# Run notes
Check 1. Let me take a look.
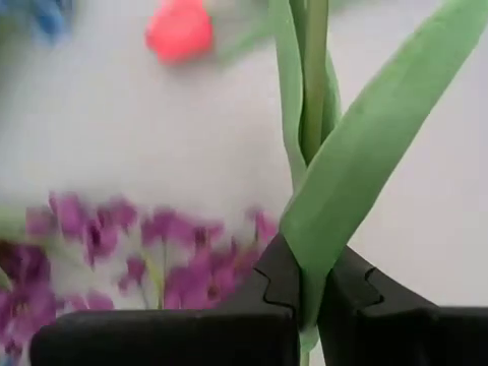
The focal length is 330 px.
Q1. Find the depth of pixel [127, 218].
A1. 0.259 m

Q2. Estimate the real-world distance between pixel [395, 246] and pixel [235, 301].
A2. 0.226 m

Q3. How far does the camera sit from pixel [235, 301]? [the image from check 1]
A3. 0.060 m

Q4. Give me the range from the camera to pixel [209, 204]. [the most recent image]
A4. 0.257 m

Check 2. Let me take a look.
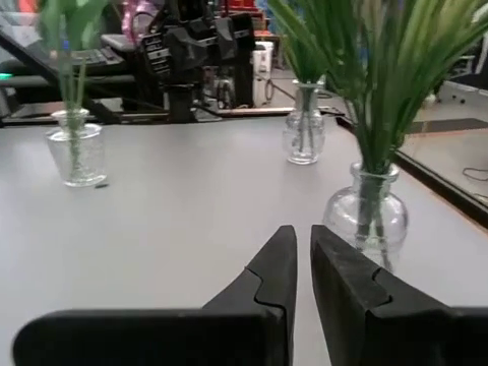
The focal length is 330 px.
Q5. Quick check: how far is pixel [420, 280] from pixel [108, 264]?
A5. 0.306 m

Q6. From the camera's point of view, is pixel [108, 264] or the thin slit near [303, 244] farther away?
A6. pixel [108, 264]

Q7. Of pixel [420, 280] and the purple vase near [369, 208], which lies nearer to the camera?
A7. the purple vase near [369, 208]

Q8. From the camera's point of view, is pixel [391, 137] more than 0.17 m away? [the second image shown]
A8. yes

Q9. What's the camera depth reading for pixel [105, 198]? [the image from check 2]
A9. 0.449 m

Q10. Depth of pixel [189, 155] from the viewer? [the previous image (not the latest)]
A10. 0.257 m

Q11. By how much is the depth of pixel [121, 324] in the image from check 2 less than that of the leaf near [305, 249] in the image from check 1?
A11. 0.045 m

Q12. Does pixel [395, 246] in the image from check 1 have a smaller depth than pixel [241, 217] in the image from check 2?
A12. yes

